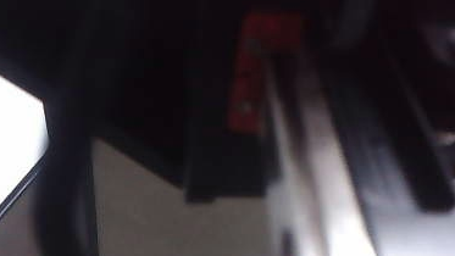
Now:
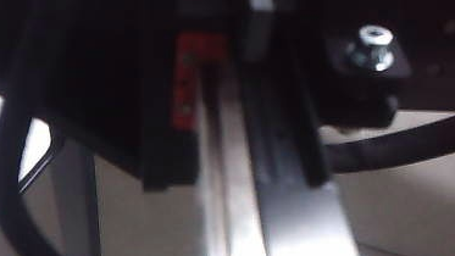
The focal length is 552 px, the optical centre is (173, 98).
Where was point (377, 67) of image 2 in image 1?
moved
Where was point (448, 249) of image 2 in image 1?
hidden
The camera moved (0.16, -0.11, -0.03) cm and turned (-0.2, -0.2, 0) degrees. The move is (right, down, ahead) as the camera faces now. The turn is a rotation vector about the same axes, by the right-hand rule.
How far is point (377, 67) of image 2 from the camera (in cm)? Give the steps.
In image 1: it moved, so can't triangulate
Depth ≈ 8.5 cm
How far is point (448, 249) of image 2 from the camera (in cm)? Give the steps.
In image 1: hidden, so can't triangulate
Depth ≈ 103.7 cm
